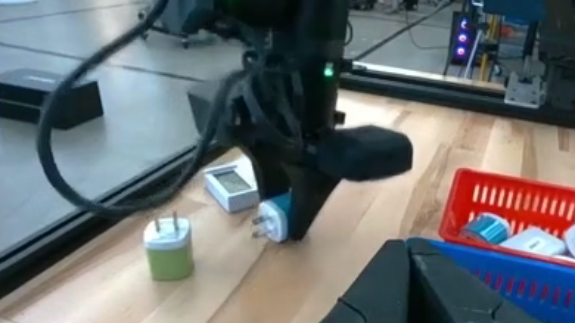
**Question:** How far into the scene is the spot at pixel (71,36), counting from the camera? [mm]
**Answer:** 4326

**Question:** distance the spot at pixel (30,89) and the spot at pixel (283,15)
[mm]
**Answer:** 2812

**Question:** For this image, determine the depth of the spot at pixel (283,15). [mm]
**Answer:** 319

**Question:** So how far away from us is the spot at pixel (233,111) in this picture? [mm]
**Answer:** 319

**Question:** distance camera the spot at pixel (325,210)
[mm]
**Answer:** 437

**Question:** From the camera, how far is the spot at pixel (30,89)? [mm]
**Answer:** 2773

**Question:** Of the spot at pixel (313,157) and the spot at pixel (142,160), which one is farther from the camera?
**Answer:** spot at pixel (142,160)

